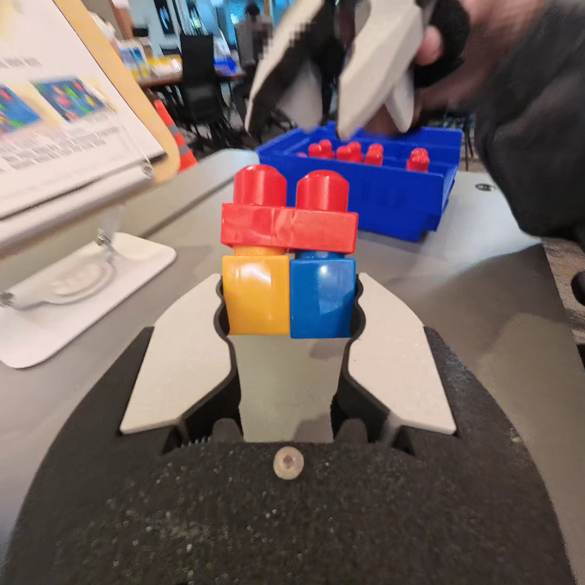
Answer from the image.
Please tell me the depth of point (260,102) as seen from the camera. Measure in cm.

15.8 cm.

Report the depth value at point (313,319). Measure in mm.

117 mm.

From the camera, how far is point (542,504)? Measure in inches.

1.8 in.

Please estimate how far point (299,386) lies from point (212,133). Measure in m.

3.509 m.

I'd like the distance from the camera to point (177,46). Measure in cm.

423.1 cm.

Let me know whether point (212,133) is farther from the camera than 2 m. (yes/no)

Yes.

